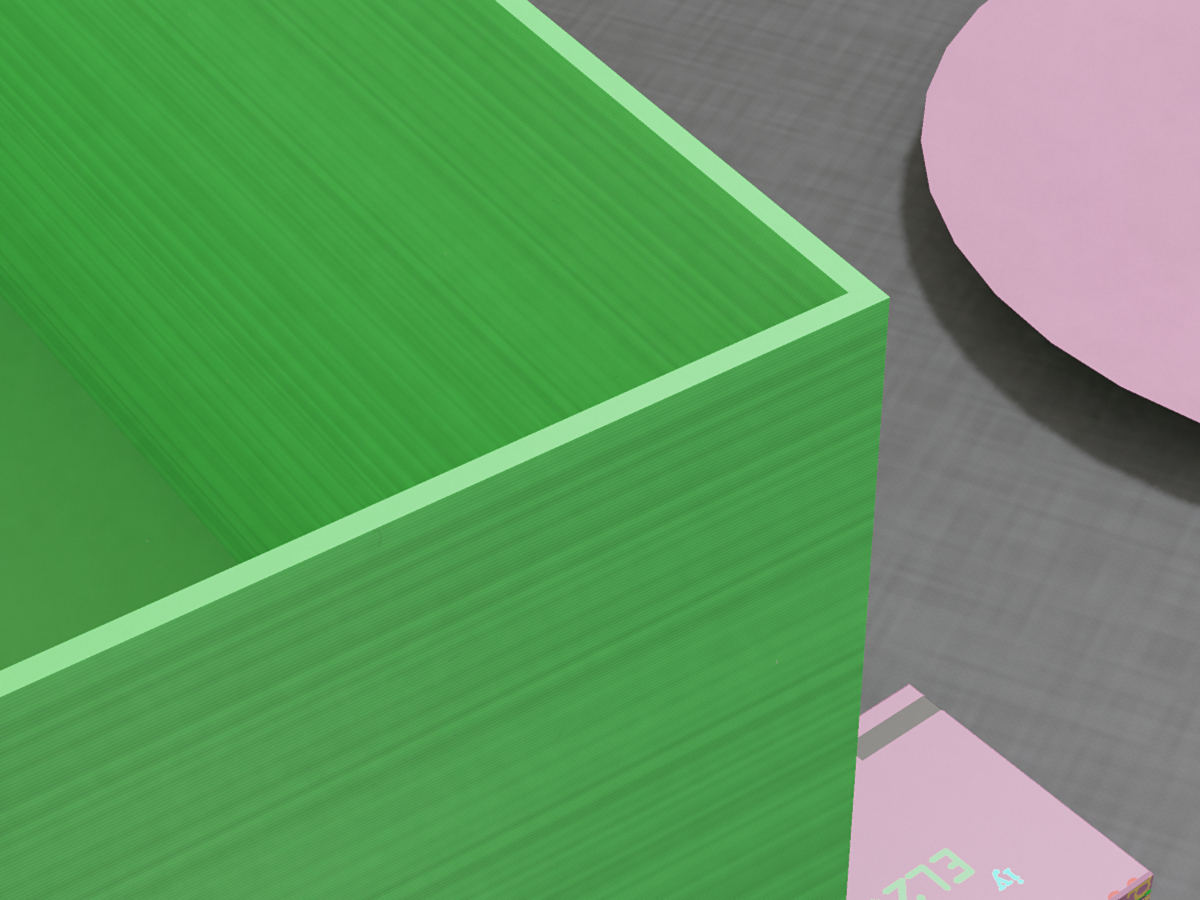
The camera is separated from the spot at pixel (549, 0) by ninety-three centimetres.
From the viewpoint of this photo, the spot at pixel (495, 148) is fifty-five centimetres away.
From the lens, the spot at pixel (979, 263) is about eighty centimetres away.
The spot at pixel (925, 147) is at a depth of eighty-four centimetres.
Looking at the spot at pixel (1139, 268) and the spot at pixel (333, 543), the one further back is the spot at pixel (1139, 268).
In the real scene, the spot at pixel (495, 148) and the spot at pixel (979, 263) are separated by twenty-eight centimetres, point to point.
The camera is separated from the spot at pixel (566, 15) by ninety-two centimetres.
